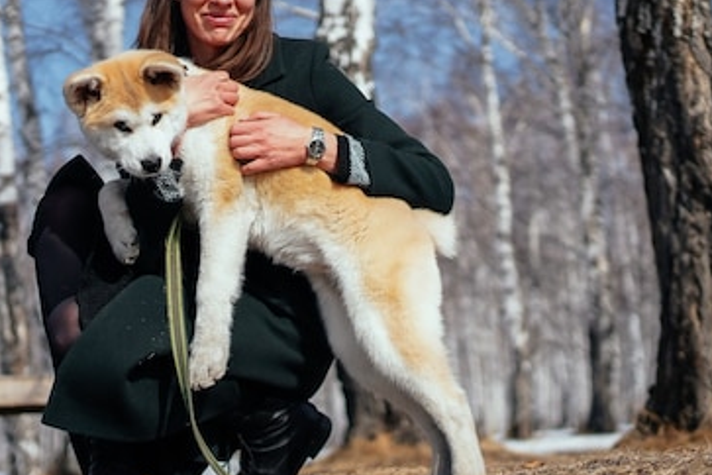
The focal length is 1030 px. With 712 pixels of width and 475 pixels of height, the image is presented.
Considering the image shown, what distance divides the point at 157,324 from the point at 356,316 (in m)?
0.63

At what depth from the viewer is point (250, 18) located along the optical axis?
3.88 m

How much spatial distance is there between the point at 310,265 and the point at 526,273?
25193mm

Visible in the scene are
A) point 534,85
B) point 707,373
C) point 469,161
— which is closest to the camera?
point 707,373

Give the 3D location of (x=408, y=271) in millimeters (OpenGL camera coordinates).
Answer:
(171, -111, -3345)

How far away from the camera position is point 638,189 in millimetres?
29265

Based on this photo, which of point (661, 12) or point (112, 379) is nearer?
point (112, 379)

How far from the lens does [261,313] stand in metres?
3.54

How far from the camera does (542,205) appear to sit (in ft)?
89.8

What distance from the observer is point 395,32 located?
65.6ft

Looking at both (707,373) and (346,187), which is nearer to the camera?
(346,187)

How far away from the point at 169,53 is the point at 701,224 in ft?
10.6

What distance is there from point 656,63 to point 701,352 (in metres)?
1.63

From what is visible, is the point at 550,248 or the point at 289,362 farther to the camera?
the point at 550,248

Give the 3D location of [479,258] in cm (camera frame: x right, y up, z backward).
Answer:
(355, -59, -2963)

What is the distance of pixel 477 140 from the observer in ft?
89.2

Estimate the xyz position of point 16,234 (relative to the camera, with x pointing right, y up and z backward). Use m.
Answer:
(-3.74, 0.03, -11.40)

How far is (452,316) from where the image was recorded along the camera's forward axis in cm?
3338

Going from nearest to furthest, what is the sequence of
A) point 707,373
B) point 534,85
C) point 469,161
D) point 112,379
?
point 112,379, point 707,373, point 534,85, point 469,161

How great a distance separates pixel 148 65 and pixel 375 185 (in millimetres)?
882

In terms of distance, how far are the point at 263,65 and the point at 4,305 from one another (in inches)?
338

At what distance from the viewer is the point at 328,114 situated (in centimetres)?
399

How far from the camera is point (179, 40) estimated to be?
4090 mm
